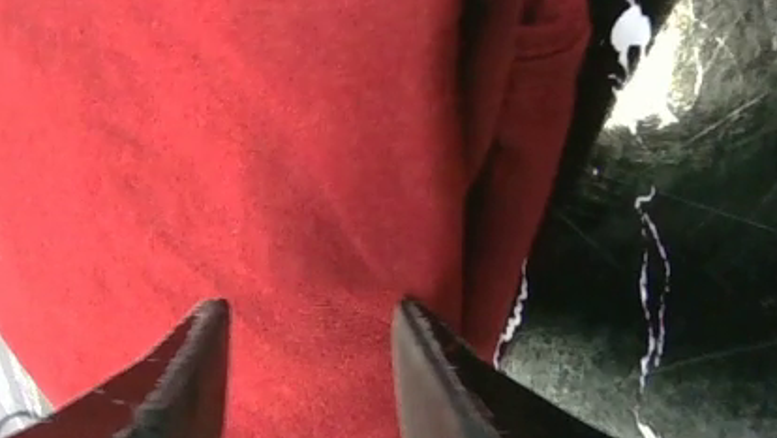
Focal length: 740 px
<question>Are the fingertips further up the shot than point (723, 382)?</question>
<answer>yes</answer>
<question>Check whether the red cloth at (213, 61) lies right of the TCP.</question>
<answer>no</answer>
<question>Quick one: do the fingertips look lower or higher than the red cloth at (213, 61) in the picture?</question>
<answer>lower</answer>
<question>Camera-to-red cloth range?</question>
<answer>15cm</answer>
